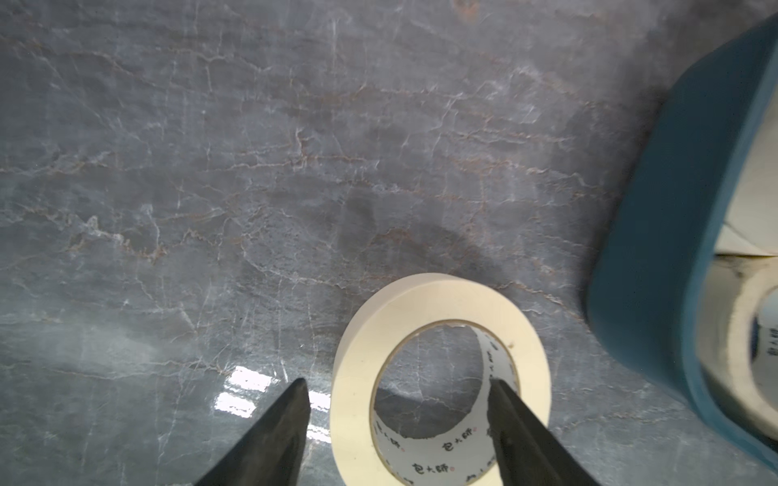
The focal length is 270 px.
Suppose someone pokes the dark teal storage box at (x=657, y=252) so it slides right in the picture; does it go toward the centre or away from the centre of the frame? Away from the centre.
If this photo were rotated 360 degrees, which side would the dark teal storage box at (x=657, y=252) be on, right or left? Right.
